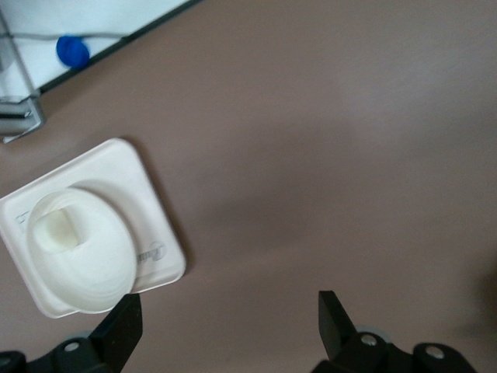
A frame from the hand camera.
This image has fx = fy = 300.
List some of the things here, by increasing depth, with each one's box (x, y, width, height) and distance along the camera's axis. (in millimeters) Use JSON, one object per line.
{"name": "blue ball", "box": [56, 36, 34, 33], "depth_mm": 392}
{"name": "white plastic tray", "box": [0, 138, 186, 180], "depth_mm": 432}
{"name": "white round bowl", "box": [26, 188, 111, 125], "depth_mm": 479}

